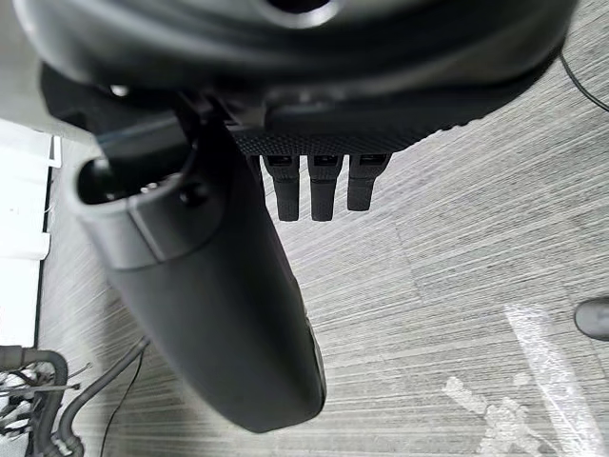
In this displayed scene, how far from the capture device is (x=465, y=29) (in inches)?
1.64

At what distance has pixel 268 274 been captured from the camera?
6.0 cm

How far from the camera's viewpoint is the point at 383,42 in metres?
0.042

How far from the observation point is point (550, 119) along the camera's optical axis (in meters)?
0.495

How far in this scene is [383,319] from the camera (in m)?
0.660

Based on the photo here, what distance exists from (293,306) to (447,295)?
1.958 feet

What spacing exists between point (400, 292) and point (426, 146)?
330 mm

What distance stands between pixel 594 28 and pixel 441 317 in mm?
584

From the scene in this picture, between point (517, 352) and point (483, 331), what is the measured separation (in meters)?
0.058

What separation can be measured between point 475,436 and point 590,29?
752 mm

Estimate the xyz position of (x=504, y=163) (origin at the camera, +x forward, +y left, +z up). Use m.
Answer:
(0.534, -0.368, 0.134)

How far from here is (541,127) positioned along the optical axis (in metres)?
0.501

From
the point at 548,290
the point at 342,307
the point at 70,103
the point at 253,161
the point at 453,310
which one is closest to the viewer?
the point at 70,103

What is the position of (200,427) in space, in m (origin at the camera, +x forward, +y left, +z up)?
(0.987, 0.373, -0.663)

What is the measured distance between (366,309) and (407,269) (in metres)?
0.141

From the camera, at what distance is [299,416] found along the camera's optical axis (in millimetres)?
78

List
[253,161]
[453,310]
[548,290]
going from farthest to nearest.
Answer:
[453,310] → [548,290] → [253,161]

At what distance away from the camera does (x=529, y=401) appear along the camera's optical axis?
0.483m

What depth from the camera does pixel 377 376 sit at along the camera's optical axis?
0.656m

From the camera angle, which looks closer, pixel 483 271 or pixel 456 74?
pixel 456 74

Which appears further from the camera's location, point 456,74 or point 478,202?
point 478,202

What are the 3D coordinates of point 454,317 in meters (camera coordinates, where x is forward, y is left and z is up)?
(0.570, -0.291, -0.166)

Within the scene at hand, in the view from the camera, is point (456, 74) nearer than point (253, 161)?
Yes
